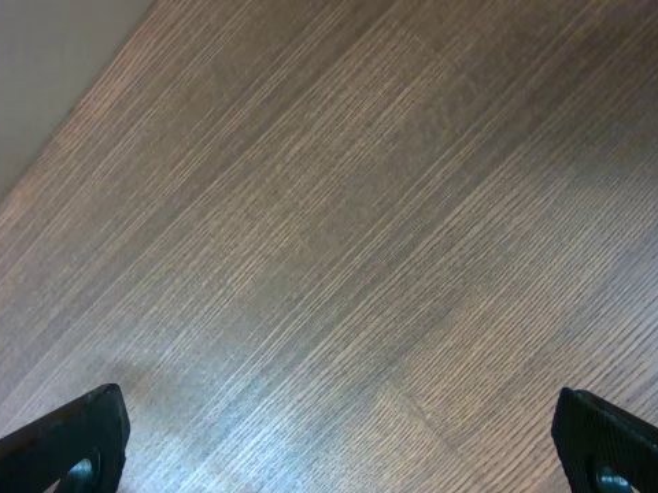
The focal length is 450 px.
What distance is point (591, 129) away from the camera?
0.251m

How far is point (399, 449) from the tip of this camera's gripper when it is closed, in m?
0.193

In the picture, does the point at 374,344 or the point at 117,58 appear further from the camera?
the point at 117,58

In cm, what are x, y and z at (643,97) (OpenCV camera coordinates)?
(18.3, -8.6, 24.6)

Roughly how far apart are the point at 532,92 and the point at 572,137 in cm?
3.6

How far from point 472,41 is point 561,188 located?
4.14 inches

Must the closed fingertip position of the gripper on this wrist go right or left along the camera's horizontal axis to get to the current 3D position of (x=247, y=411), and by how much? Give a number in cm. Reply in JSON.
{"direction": "left", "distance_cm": 5.6}

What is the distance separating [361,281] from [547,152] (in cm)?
13.5

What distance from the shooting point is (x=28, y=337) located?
0.318 m

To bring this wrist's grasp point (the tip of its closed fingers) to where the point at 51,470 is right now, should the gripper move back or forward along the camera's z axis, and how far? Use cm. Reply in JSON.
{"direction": "back", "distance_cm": 2.2}

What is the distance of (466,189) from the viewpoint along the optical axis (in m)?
0.264

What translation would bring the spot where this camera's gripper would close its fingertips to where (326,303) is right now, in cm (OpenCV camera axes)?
(-0.5, 0.1, 18.2)

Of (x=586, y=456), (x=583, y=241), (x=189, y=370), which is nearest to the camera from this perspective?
(x=586, y=456)

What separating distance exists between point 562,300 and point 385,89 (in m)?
0.166

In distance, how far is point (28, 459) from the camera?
6.8cm

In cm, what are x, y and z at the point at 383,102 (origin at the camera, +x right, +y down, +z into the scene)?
(3.5, -9.1, 27.8)

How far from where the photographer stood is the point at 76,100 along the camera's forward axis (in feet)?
1.043

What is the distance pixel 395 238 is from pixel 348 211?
0.111ft

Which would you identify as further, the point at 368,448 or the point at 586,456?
the point at 368,448

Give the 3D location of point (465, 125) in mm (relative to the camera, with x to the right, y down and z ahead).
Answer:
(83, -74, 266)

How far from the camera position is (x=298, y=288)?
0.281 m

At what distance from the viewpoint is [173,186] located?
0.994 feet

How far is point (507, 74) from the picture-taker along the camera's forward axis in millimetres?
263

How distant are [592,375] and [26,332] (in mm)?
368

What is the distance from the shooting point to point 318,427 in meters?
0.273

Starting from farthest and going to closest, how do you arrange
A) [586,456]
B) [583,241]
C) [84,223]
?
[84,223]
[583,241]
[586,456]

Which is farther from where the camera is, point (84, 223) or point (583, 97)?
point (84, 223)
